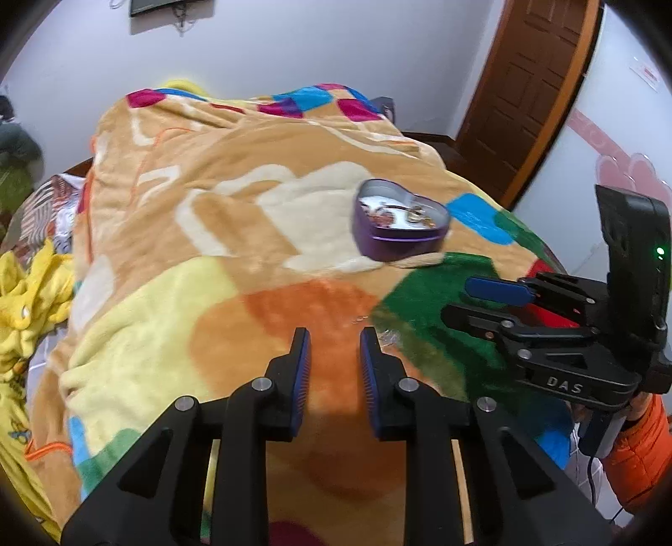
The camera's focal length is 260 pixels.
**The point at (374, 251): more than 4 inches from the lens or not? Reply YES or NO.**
YES

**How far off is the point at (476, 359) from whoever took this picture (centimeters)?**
16.8 centimeters or so.

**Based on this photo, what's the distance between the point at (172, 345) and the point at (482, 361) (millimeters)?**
About 209 millimeters, straight-line.

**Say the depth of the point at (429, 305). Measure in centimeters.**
Roughly 19.9 centimeters from the viewpoint.

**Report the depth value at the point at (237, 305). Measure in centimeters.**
14.5 centimeters.

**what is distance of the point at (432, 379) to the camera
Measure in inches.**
About 5.8 inches from the camera.

